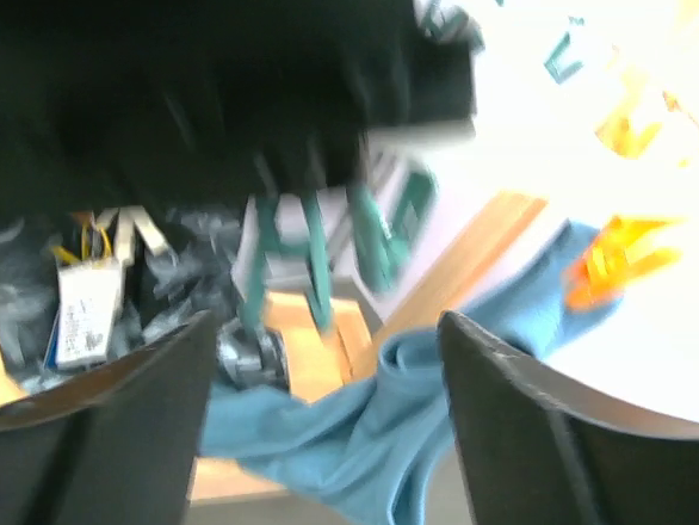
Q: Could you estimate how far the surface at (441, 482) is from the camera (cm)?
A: 59 centimeters.
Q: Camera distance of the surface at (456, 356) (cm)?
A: 13 centimeters.
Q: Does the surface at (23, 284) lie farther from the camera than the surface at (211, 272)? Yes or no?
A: No.
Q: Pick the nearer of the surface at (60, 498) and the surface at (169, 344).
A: The surface at (60, 498).
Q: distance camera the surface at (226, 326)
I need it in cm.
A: 51 centimeters.
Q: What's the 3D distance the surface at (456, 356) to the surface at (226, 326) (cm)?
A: 42 centimeters.
